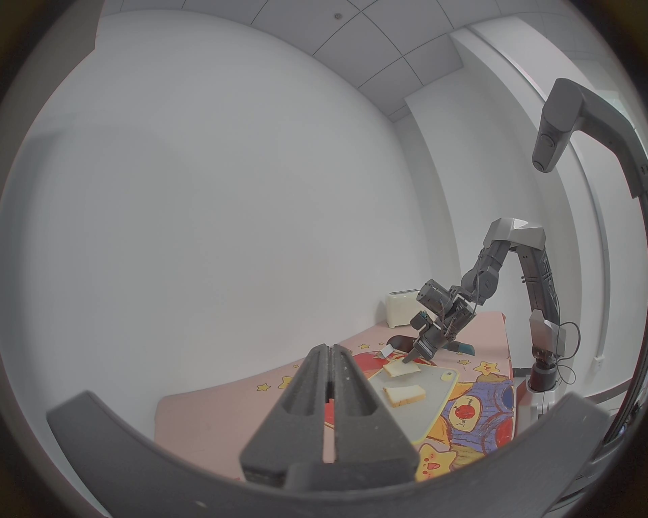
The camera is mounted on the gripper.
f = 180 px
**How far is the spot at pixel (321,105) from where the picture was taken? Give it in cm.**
90cm

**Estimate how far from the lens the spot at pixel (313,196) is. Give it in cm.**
73cm

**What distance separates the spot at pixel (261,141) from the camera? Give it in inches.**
23in

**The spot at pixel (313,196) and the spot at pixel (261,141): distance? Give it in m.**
0.31m

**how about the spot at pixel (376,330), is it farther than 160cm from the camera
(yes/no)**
No

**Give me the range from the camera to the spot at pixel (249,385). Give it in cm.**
39cm

